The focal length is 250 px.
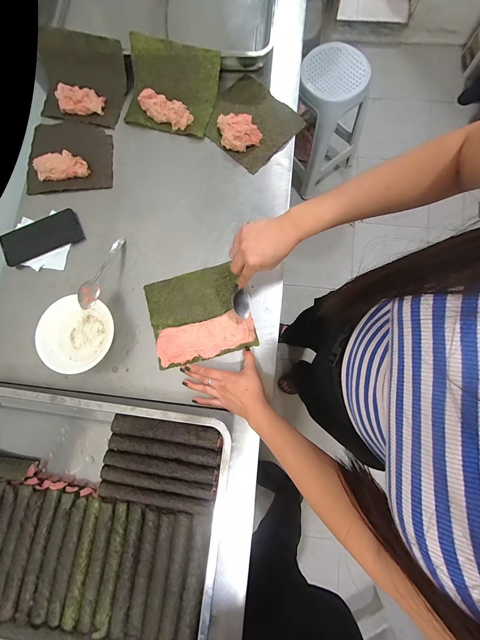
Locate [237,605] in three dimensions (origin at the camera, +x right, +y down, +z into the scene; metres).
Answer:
(-0.004, 0.492, 0.424)

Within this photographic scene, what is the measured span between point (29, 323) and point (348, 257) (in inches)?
51.22

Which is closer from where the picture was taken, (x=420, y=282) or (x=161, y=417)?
(x=420, y=282)

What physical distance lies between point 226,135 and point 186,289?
35.0 centimetres

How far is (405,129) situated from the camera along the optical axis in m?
1.471

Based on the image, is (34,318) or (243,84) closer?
(34,318)

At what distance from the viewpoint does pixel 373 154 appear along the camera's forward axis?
1512 millimetres

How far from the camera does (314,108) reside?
3.283 feet

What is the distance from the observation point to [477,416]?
0.421 ft

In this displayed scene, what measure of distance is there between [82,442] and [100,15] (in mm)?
1216

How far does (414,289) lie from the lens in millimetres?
163

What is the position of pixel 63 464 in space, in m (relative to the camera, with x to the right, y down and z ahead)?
(-0.332, 0.272, 0.463)

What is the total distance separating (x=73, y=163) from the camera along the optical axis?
1.736 feet

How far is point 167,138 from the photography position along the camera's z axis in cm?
56.0

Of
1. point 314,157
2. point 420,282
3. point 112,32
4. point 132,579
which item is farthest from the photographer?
point 314,157

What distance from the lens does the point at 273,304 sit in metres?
0.495

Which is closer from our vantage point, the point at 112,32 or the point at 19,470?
the point at 19,470

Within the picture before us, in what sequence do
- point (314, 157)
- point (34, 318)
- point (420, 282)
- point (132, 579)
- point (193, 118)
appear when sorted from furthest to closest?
point (314, 157), point (193, 118), point (34, 318), point (132, 579), point (420, 282)

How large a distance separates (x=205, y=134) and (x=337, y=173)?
115.8cm

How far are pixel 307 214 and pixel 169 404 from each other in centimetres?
40.7

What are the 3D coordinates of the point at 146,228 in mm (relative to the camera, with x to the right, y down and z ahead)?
(-203, -199, 533)

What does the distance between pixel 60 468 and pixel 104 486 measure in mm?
107

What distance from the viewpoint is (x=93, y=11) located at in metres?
0.750
